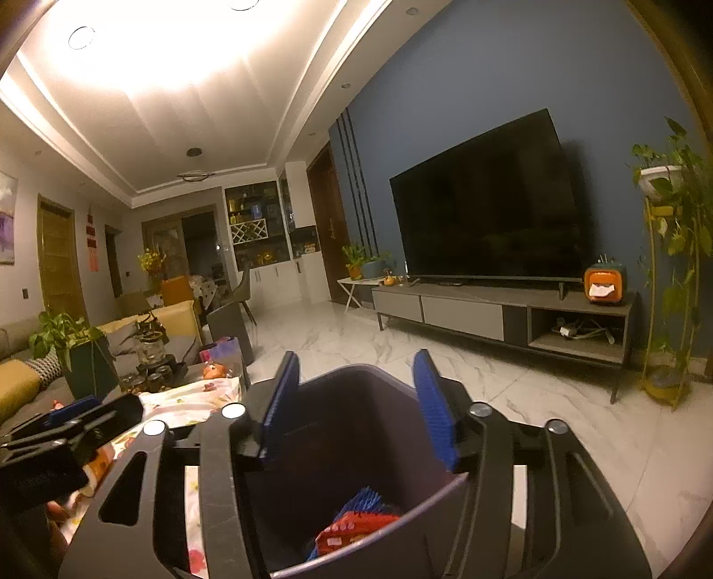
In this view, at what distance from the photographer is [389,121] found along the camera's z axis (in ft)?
6.90

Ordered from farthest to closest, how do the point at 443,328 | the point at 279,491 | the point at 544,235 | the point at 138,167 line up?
the point at 138,167 → the point at 443,328 → the point at 544,235 → the point at 279,491

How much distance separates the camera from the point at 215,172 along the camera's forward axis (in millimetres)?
4016

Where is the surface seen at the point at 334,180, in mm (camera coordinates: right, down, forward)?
(-288, -1540, 3560)

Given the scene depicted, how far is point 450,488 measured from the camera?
13.6cm

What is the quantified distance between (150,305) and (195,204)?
2.49 metres

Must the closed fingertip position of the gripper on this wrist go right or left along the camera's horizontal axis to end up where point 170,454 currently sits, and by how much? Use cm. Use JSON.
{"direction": "left", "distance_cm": 5.4}

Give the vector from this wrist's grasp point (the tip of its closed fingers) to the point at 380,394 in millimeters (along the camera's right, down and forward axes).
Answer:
(29, 86, 187)

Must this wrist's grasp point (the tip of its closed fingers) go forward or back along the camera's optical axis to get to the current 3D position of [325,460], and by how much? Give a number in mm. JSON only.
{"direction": "forward", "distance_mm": 194}

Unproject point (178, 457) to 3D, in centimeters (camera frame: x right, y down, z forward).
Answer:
(-5.3, 4.9, 5.9)

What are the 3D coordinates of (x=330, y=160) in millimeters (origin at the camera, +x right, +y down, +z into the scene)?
(-336, -1808, 3469)

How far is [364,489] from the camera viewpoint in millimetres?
323

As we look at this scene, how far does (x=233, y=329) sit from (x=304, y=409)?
75.27 inches

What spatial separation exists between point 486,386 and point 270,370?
153.7cm

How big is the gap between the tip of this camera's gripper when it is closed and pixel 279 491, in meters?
0.28

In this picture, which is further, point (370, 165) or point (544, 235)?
point (370, 165)

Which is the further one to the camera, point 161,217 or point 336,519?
point 161,217

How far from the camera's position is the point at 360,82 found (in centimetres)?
220.3

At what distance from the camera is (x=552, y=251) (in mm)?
1083

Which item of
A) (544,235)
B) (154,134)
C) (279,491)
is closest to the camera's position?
(279,491)

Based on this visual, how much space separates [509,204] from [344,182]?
2364 millimetres

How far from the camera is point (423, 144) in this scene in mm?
1855

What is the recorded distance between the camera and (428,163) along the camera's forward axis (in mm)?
1688

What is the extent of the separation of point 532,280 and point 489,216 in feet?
1.44

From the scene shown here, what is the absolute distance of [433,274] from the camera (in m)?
1.97

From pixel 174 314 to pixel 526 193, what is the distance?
2414mm

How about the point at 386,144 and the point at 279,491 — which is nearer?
the point at 279,491
